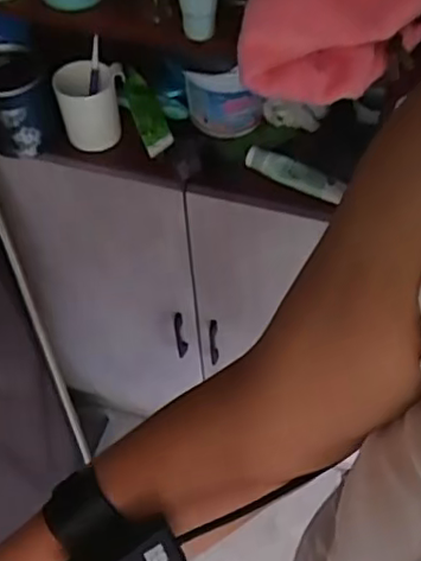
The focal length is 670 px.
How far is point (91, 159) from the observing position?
39.66 inches

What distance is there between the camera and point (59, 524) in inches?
15.20

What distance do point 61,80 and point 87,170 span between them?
0.414 ft

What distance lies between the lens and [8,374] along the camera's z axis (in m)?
1.460

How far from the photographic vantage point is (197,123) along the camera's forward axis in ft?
3.405

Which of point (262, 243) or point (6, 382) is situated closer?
point (262, 243)

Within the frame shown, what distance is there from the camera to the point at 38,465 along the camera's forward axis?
156.2 cm

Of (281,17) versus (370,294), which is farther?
(281,17)

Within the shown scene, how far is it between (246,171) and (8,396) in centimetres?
82.8

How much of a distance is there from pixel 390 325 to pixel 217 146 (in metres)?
0.756

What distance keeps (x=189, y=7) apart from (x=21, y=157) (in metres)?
0.350

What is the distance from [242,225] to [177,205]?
0.315 ft

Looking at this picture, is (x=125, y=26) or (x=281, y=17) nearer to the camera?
(x=281, y=17)

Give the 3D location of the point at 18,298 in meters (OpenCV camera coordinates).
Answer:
(-0.299, 0.031, 1.087)

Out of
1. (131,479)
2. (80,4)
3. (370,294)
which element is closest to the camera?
(370,294)

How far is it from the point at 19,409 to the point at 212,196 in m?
0.824

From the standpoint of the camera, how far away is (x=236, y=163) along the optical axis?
0.969 meters

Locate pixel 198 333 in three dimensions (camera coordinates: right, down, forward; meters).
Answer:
(-0.021, 0.097, 1.209)

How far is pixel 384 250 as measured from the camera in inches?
10.27

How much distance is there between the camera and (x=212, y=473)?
1.270ft

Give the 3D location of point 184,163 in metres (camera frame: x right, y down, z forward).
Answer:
(-0.034, -0.159, 0.968)

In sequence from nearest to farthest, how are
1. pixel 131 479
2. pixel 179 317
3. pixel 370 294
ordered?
pixel 370 294 → pixel 131 479 → pixel 179 317

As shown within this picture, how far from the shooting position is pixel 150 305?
1.150 metres
